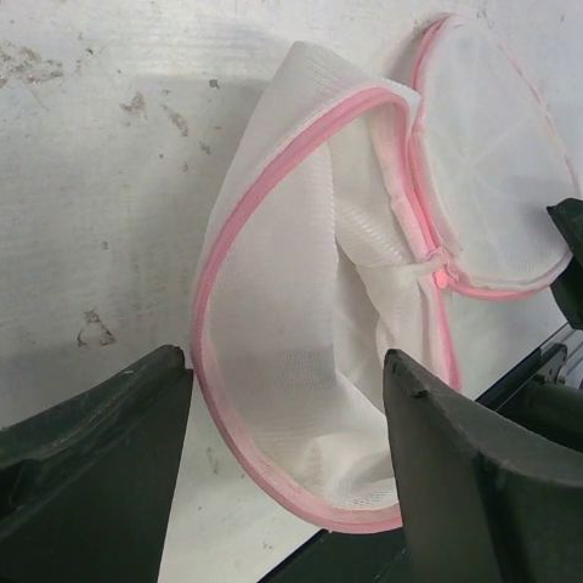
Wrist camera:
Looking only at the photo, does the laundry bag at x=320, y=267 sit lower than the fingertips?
no
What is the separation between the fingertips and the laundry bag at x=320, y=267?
1.1 inches
